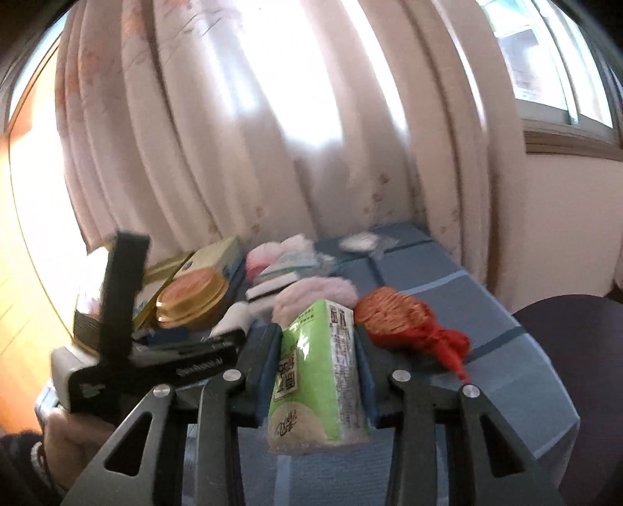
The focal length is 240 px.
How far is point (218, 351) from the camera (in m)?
0.14
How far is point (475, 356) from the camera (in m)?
0.15
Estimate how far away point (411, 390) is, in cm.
6.6
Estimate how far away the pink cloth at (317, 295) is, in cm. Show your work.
Real size ≈ 6.7 cm
Edges: (273, 309), (353, 285)
Size in the image = √((353 - 273)² + (309 - 285)²) = 84 px
Depth = focal length × real size / size in the image = 240 × 6.7 / 84 = 19.1 cm
